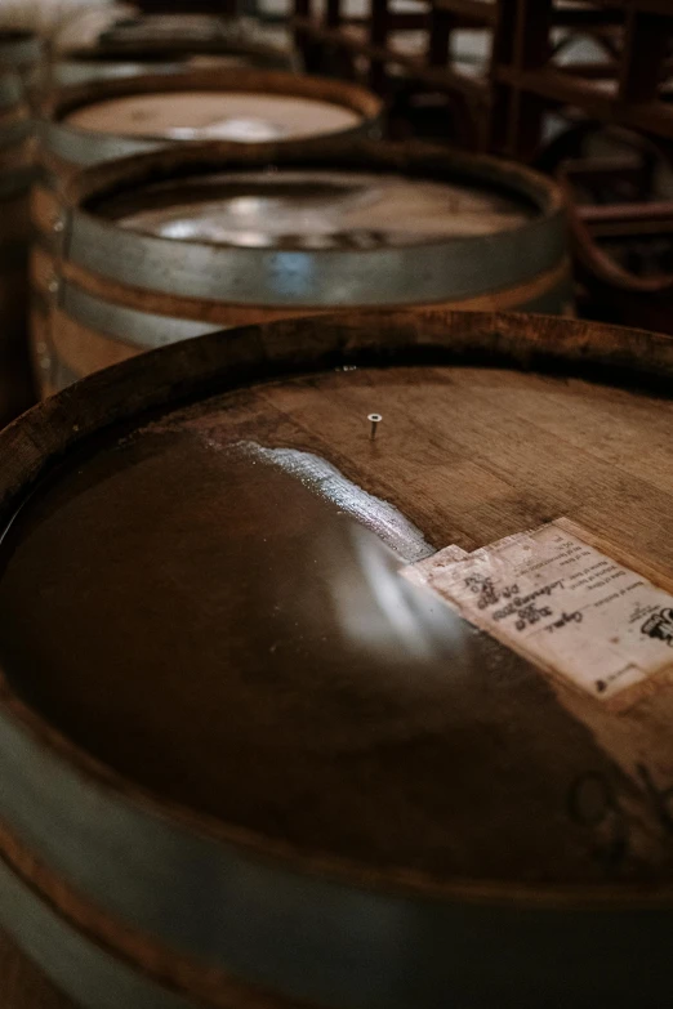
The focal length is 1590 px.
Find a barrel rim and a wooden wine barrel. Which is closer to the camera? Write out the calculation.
Barrel rim: pixel (343, 266), depth ≈ 168.3 cm
Wooden wine barrel: pixel (284, 244), depth ≈ 188.6 cm
Depths: 168.3 < 188.6
Closer to the camera: barrel rim
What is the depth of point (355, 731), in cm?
119.6
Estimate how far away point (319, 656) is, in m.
1.255
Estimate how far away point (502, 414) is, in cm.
155.4
